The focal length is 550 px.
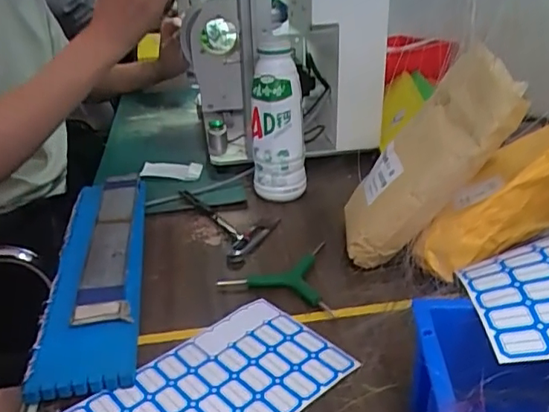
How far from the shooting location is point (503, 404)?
335 millimetres

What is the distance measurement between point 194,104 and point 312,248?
59.5 cm

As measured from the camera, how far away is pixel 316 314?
495 mm

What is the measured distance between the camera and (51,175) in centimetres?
88.6

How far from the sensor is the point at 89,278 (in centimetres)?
50.8

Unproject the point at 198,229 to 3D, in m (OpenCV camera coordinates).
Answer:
(-0.087, 0.027, 0.633)

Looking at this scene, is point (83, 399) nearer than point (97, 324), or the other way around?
point (83, 399)

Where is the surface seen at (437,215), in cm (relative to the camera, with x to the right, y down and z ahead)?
(15.5, 0.9, 52.1)

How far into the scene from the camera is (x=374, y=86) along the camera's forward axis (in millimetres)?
729

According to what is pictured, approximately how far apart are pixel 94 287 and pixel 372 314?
25.2 cm

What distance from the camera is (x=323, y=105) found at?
0.814 meters

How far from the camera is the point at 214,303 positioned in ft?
1.728

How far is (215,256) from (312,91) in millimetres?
392

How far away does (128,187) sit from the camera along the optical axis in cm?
68.8

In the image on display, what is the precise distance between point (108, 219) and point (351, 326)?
30.4 cm

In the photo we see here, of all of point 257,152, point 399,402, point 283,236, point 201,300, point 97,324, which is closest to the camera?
point 399,402

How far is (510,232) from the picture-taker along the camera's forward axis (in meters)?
0.500

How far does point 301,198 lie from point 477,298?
0.354m

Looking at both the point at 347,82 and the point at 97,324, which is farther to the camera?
the point at 347,82

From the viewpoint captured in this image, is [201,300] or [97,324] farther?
[201,300]

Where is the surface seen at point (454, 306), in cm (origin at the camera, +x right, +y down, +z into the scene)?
(12.2, 6.8, 37.1)

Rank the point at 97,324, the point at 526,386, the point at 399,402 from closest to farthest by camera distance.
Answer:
the point at 526,386
the point at 399,402
the point at 97,324

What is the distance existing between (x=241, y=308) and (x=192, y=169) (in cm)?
32.6
